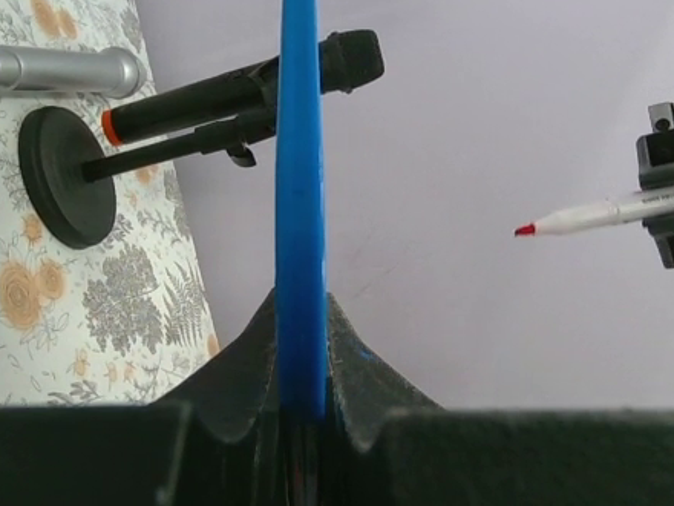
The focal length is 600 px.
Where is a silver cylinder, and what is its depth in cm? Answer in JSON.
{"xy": [114, 72], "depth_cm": 54.6}
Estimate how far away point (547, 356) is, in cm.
76.1
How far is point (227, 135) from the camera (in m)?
0.456
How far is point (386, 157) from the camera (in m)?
0.777
